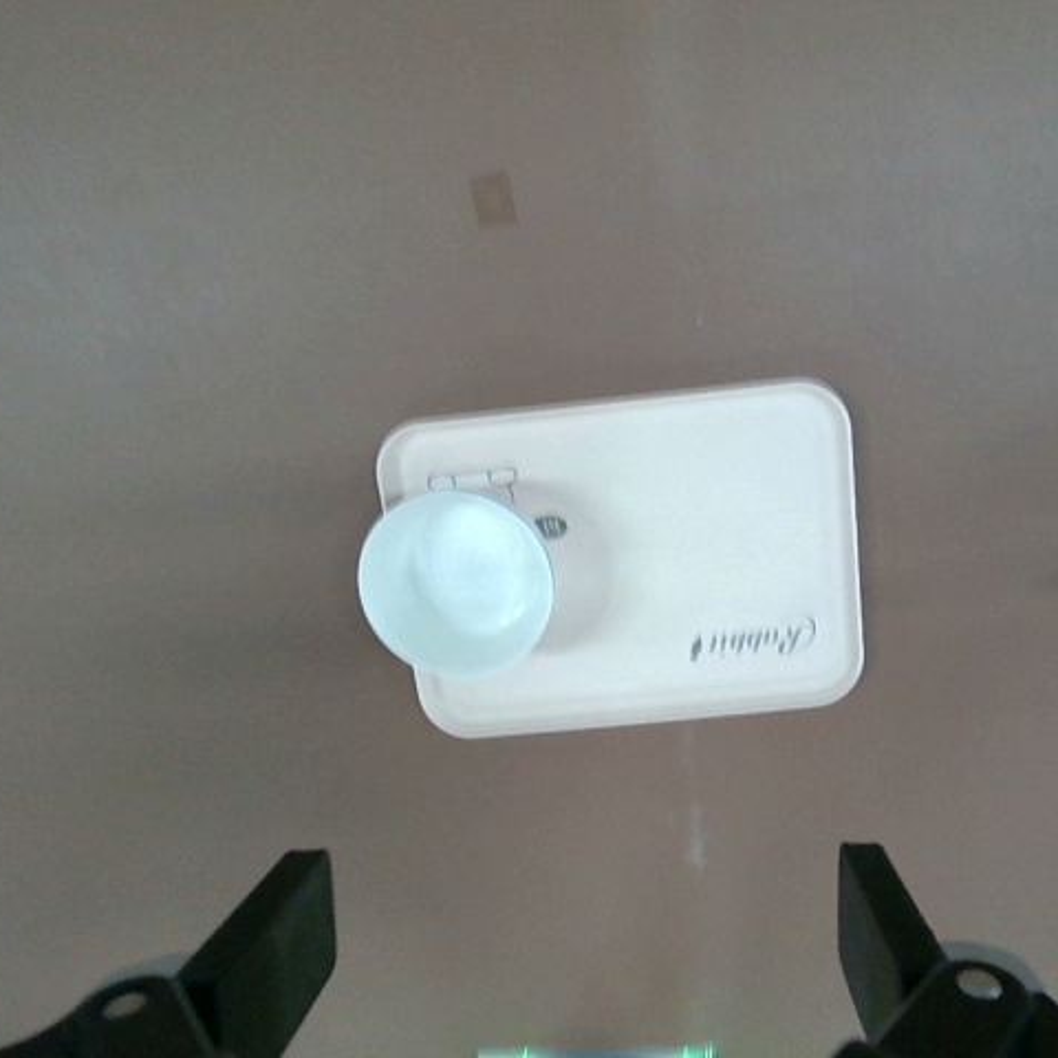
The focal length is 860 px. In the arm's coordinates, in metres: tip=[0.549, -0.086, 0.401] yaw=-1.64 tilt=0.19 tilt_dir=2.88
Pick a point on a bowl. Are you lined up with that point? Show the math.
Bowl: at (455, 578)
Going straight down, the gripper lands at: (650, 463)
Offset right in the picture ≈ -0.129 m
Offset up in the picture ≈ -0.071 m
Picture right, in the arm's axes = (cos(yaw), sin(yaw)) = (cos(-1.64), sin(-1.64)) = (-0.069, -0.998)
Picture up, in the arm's axes = (-sin(yaw), cos(yaw)) = (0.998, -0.069)
Move = offset right × picture right + offset up × picture up = -0.129 × (-0.069, -0.998) + (-0.071) × (0.998, -0.069) = (-0.062, 0.134) m
New position = tip + move = (0.549, -0.086) + (-0.062, 0.134) = (0.487, 0.048) m
Length of the move = √((-0.062)² + 0.134²) = 0.148 m
Lined up (within 0.02 m)? 0.148 ≥ 0.02, so no
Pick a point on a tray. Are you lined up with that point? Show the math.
Tray: at (704, 552)
Going straight down, the gripper lands at: (650, 463)
Offset right in the picture ≈ 0.034 m
Offset up in the picture ≈ -0.060 m
Picture right, in the arm's axes = (cos(yaw), sin(yaw)) = (cos(-1.64), sin(-1.64)) = (-0.069, -0.998)
Picture up, in the arm's axes = (-sin(yaw), cos(yaw)) = (0.998, -0.069)
Move = offset right × picture right + offset up × picture up = 0.034 × (-0.069, -0.998) + (-0.060) × (0.998, -0.069) = (-0.062, -0.030) m
New position = tip + move = (0.549, -0.086) + (-0.062, -0.030) = (0.487, -0.116) m
Length of the move = √((-0.062)² + (-0.030)²) = 0.069 m
Lined up (within 0.02 m)? 0.069 ≥ 0.02, so no
